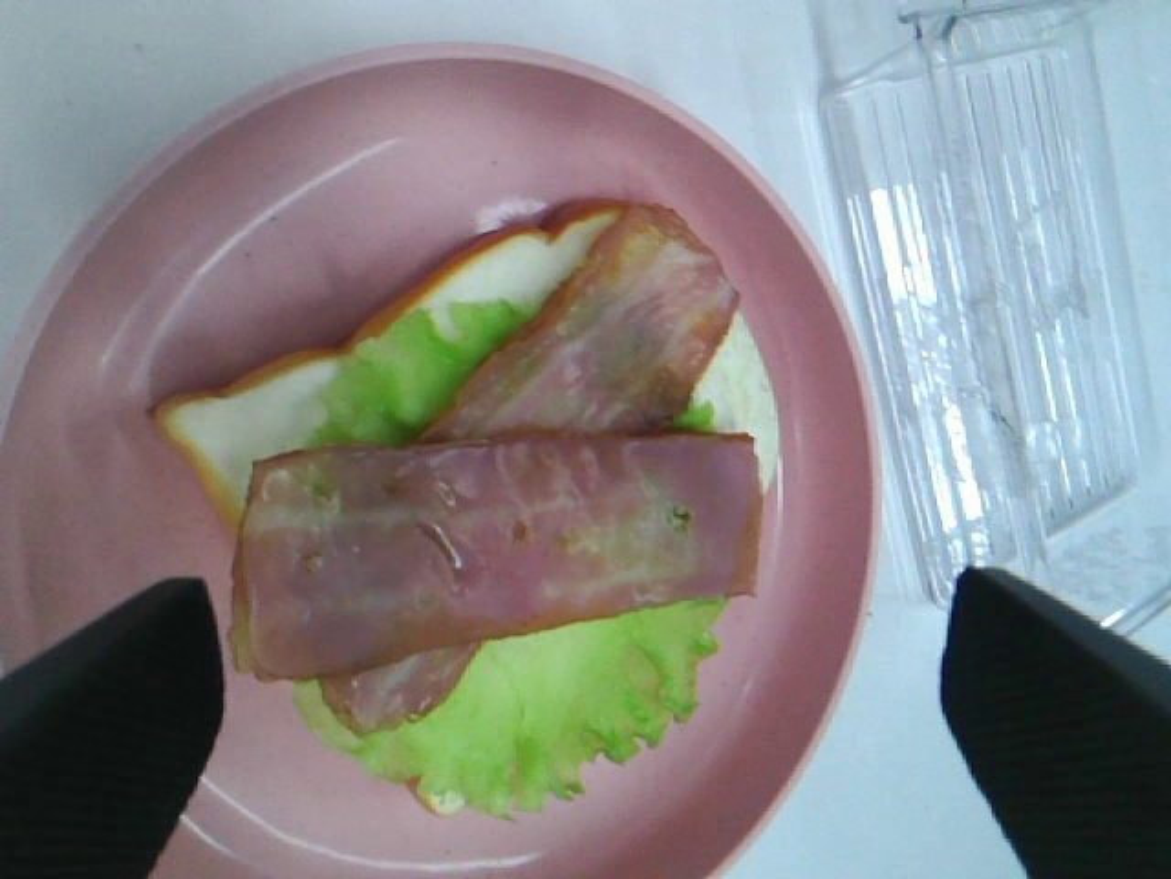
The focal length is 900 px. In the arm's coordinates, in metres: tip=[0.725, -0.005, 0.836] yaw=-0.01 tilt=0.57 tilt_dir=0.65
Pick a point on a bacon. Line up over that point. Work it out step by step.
Bacon: pixel (379, 557)
Going straight down, the gripper lands at: (419, 545)
Gap right in the image ≈ -0.008 m
Gap up in the image ≈ -0.002 m
Image right, in the arm's axes = (cos(yaw), sin(yaw)) = (cos(-0.01), sin(-0.01)) = (1.000, -0.010)
Image up, in the arm's axes = (-sin(yaw), cos(yaw)) = (0.010, 1.000)
Move = gap right × image right + gap up × image up = -0.008 × (1.000, -0.010) + (-0.002) × (0.010, 1.000) = (-0.008, -0.002) m
Goal = tip + move = (0.725, -0.005) + (-0.008, -0.002) = (0.717, -0.007) m
Distance to move = √((-0.008)² + (-0.002)²) = 0.008 m
Lined up before the move (within 0.02 m)? 0.008 < 0.02, so yes
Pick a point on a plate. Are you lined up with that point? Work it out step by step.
Plate: pixel (279, 224)
Going straight down, the gripper lands at: (419, 545)
Gap right in the image ≈ -0.023 m
Gap up in the image ≈ 0.067 m
Image right, in the arm's axes = (cos(yaw), sin(yaw)) = (cos(-0.01), sin(-0.01)) = (1.000, -0.010)
Image up, in the arm's axes = (-sin(yaw), cos(yaw)) = (0.010, 1.000)
Move = gap right × image right + gap up × image up = -0.023 × (1.000, -0.010) + 0.067 × (0.010, 1.000) = (-0.022, 0.067) m
Goal = tip + move = (0.725, -0.005) + (-0.022, 0.067) = (0.703, 0.062) m
Distance to move = √((-0.022)² + 0.067²) = 0.071 m
Lined up (within 0.02 m)? 0.071 ≥ 0.02, so no
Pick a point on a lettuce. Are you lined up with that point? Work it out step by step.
Lettuce: pixel (551, 700)
Going straight down, the gripper lands at: (419, 545)
Gap right in the image ≈ 0.035 m
Gap up in the image ≈ -0.040 m
Image right, in the arm's axes = (cos(yaw), sin(yaw)) = (cos(-0.01), sin(-0.01)) = (1.000, -0.010)
Image up, in the arm's axes = (-sin(yaw), cos(yaw)) = (0.010, 1.000)
Move = gap right × image right + gap up × image up = 0.035 × (1.000, -0.010) + (-0.040) × (0.010, 1.000) = (0.035, -0.040) m
Goal = tip + move = (0.725, -0.005) + (0.035, -0.040) = (0.760, -0.045) m
Distance to move = √(0.035² + (-0.040)²) = 0.053 m
Lined up (within 0.02 m)? 0.053 ≥ 0.02, so no
